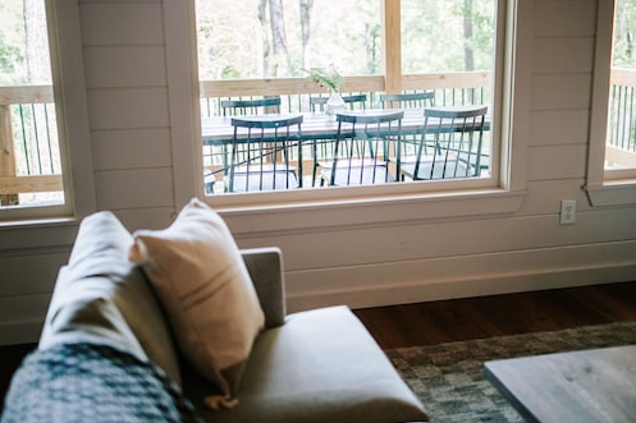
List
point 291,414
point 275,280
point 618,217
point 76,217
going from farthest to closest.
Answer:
1. point 618,217
2. point 76,217
3. point 275,280
4. point 291,414

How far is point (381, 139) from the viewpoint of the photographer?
3555 millimetres

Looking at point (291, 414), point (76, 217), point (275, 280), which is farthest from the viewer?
point (76, 217)

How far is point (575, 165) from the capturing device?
3643mm

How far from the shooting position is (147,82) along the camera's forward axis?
3139 millimetres

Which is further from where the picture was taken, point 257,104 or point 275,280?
point 257,104

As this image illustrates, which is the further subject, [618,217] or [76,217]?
[618,217]

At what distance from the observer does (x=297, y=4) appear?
333 centimetres

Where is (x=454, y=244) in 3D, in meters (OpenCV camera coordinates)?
(0.70, 0.17, 3.63)

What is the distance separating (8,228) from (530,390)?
2.32 meters

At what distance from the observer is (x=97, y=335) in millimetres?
1346

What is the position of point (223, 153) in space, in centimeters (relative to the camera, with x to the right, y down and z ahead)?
(-45, -27, 337)

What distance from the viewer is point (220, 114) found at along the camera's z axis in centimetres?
333

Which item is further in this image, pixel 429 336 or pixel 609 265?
pixel 609 265

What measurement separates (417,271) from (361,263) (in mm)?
304

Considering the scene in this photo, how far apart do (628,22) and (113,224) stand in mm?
2909

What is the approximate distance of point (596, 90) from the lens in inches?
140

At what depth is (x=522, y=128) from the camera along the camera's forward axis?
353cm

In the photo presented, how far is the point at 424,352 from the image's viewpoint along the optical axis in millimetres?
3041

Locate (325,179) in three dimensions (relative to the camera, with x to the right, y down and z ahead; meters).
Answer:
(0.04, -0.16, 3.52)

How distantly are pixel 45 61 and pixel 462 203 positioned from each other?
2055 mm

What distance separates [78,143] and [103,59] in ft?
1.25

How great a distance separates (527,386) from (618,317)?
66.2 inches
